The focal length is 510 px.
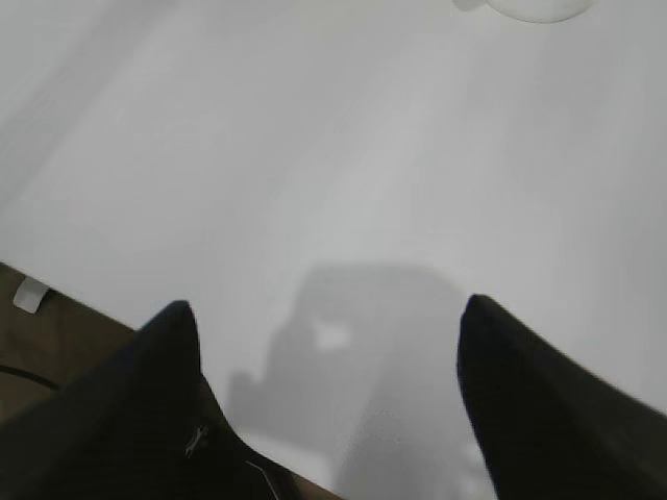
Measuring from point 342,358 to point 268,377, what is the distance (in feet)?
0.12

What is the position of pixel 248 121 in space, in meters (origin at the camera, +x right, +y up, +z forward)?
(-0.052, 0.066, 0.308)

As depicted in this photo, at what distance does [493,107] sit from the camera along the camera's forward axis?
30.7cm

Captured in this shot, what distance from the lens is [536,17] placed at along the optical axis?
0.33 meters

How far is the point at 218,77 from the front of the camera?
32.2cm

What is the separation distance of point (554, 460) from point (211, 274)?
217 mm

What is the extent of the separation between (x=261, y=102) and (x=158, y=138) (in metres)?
0.06

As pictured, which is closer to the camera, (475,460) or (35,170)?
(475,460)

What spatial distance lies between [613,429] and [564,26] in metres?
0.33

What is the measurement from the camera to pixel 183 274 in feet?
0.89

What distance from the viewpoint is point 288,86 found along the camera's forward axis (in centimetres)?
31.8

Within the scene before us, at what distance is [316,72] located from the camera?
32.2 cm

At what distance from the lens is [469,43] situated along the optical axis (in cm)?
33.0

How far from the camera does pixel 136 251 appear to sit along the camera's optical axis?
27.6 cm

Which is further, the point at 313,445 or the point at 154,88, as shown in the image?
the point at 154,88

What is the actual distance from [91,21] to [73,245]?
162 millimetres

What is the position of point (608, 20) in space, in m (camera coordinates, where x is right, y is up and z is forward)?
(0.177, 0.137, 0.335)

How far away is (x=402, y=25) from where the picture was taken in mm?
339

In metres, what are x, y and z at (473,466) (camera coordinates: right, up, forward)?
(0.061, -0.104, 0.229)

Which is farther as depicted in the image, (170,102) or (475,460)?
(170,102)

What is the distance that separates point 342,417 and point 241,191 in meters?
0.13
